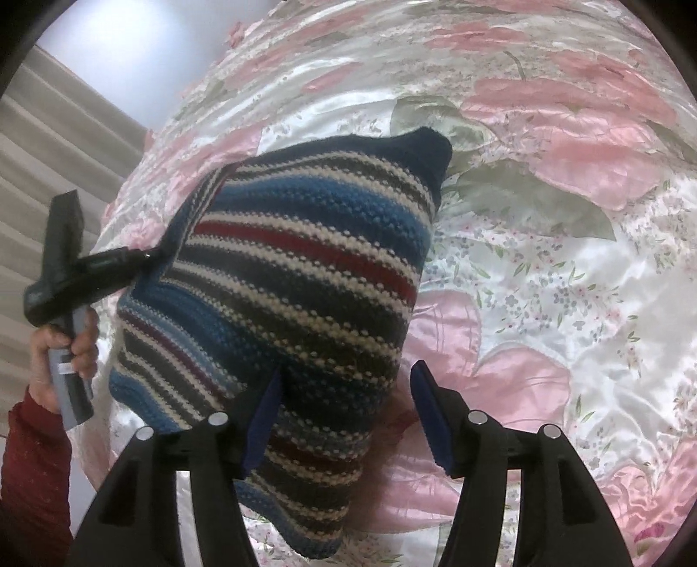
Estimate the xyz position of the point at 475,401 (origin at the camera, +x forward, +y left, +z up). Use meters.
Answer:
(0.139, -0.077, -0.062)

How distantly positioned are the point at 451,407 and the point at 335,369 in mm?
51

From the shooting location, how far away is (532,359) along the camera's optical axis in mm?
131

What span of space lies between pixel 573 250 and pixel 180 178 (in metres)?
0.502

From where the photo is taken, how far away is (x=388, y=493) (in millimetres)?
132

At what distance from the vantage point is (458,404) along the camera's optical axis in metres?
0.083

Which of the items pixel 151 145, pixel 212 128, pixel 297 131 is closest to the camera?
pixel 297 131

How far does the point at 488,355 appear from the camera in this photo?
0.146m

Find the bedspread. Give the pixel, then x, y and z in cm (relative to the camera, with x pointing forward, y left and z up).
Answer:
(544,284), at (13.8, -12.8, 0.9)

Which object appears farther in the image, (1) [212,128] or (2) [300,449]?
(1) [212,128]

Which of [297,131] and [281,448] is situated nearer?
[281,448]

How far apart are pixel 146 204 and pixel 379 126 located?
43.9cm

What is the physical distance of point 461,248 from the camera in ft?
0.561

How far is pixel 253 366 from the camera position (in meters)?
0.120

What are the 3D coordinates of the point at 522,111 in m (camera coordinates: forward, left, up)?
(0.160, -0.160, 0.171)

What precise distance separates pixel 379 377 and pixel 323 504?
7.3 centimetres

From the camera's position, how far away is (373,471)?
140 mm

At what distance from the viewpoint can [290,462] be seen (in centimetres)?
10.8
